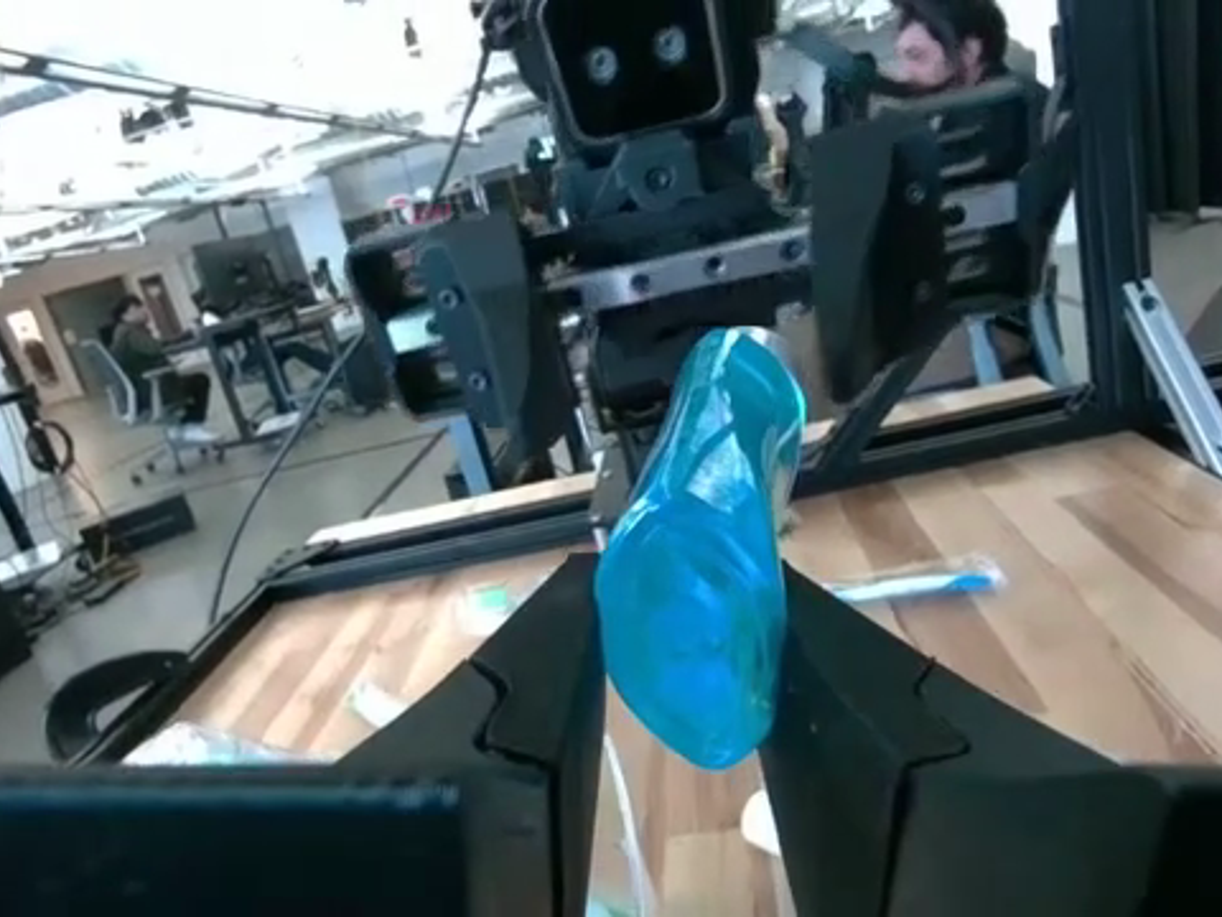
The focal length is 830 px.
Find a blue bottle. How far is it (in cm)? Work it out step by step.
Position in the image: (686, 582)
Opposite edges: (613, 537), (777, 553)
Size in the image = sqrt((777 - 613)^2 + (553 - 537)^2) = 165 px
Actual size ≈ 2.0 cm
Depth = focal length * actual size / size in the image = 830 * 2.0 / 165 = 10.1 cm
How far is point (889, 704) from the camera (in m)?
0.067
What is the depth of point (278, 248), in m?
4.785
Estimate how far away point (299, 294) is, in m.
4.848
